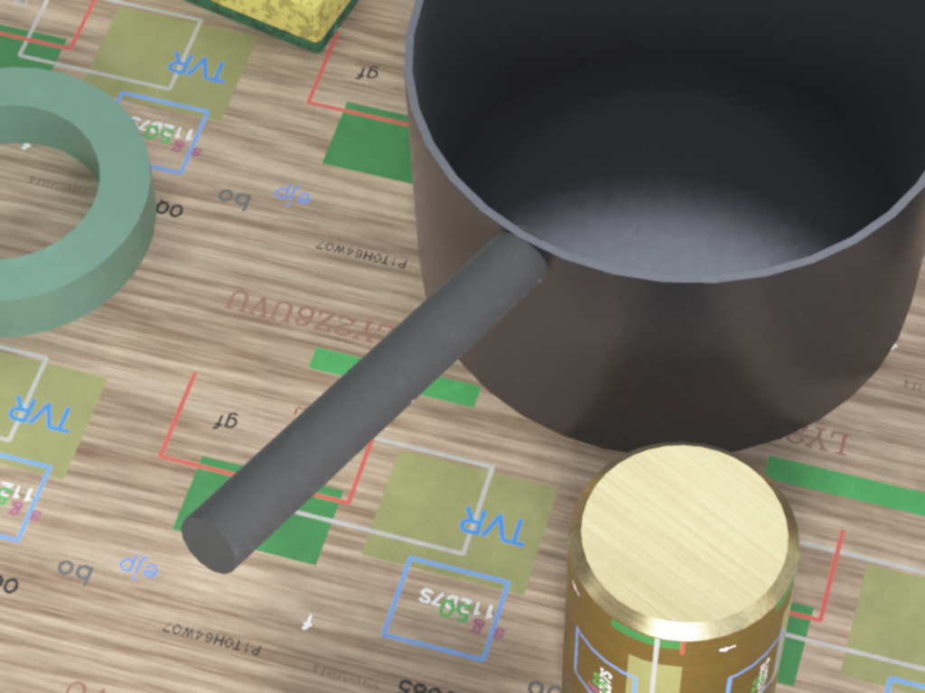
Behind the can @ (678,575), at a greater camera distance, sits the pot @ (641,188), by twenty-two centimetres.
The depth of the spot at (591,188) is one hundred eleven centimetres.
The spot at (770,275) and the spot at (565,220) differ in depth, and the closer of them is the spot at (770,275).
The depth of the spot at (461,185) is ninety-seven centimetres.
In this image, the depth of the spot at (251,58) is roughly one hundred fifteen centimetres.
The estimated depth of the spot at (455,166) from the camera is one hundred eleven centimetres.
